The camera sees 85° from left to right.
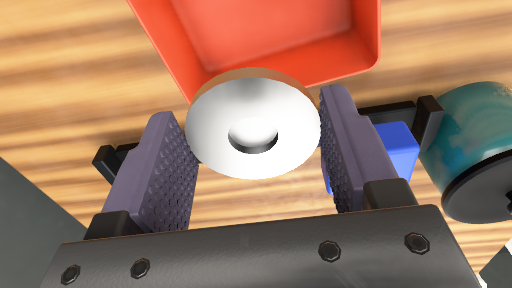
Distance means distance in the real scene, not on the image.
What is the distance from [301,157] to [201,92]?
0.060 meters

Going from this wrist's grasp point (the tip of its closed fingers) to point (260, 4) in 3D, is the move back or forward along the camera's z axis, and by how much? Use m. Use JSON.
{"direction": "forward", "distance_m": 0.156}

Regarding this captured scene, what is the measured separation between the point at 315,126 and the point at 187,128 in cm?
5.9

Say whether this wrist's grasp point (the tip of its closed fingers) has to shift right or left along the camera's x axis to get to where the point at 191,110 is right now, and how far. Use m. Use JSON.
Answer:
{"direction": "left", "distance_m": 0.026}

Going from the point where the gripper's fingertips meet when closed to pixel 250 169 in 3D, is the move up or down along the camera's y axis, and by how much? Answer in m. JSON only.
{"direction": "down", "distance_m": 0.020}

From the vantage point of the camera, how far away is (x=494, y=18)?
0.306 m

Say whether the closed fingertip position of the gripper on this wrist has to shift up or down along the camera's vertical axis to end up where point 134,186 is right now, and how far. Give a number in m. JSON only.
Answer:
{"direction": "down", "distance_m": 0.020}

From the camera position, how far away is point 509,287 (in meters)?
2.299

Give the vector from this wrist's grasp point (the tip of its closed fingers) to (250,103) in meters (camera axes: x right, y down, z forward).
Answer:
(0.000, -0.011, -0.012)

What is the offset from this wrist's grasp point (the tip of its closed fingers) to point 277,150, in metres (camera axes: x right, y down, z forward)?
(0.013, 0.009, 0.008)

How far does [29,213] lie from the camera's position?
29.14 inches

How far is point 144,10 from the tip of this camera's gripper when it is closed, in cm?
16.2

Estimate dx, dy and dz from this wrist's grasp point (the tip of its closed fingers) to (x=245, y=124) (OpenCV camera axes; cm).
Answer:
(-0.3, -0.3, 0.2)

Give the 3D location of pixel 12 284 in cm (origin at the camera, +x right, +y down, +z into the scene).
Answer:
(-58.5, 33.8, 67.2)

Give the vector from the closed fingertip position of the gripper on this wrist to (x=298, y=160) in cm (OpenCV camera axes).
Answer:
(2.4, 1.5, 1.3)

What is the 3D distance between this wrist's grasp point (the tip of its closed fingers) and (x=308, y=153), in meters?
0.032

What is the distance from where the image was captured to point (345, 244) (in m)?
0.060

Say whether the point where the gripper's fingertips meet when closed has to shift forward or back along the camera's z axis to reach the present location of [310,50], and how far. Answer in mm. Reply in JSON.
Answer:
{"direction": "forward", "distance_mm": 169}

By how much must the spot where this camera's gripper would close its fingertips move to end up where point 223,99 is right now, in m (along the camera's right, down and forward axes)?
(-0.012, -0.012, -0.014)

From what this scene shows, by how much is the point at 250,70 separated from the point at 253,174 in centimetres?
6.0
